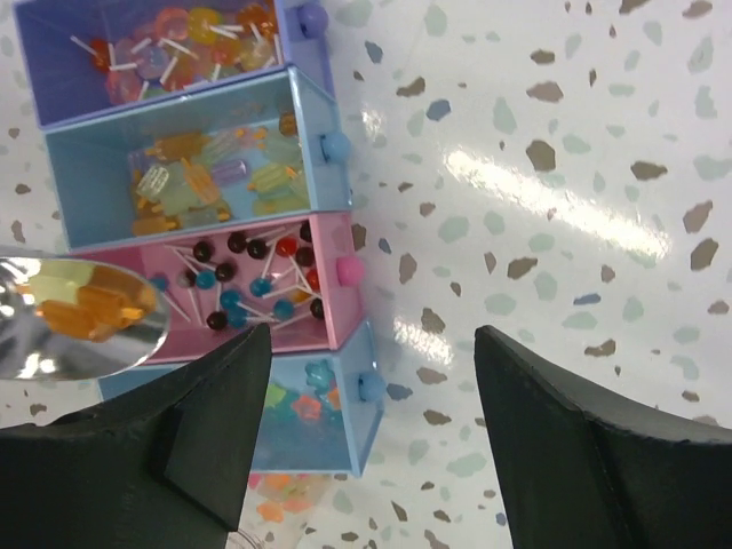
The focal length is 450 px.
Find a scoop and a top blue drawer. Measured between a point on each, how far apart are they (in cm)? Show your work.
Scoop: pixel (39, 288), depth ≈ 19.4 cm
Top blue drawer: pixel (70, 86), depth ≈ 28.8 cm
Offset across the image ≈ 13.9 cm
Depth offset = 28.8 - 19.4 = 9.4 cm
Distance = √(offset across the image² + depth offset²) = √(13.9² + 9.4²) = 16.8 cm
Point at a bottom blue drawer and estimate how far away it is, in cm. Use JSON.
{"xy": [324, 405], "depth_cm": 32.2}
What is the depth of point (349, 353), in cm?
26.3
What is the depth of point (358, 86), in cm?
29.6
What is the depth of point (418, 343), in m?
0.313
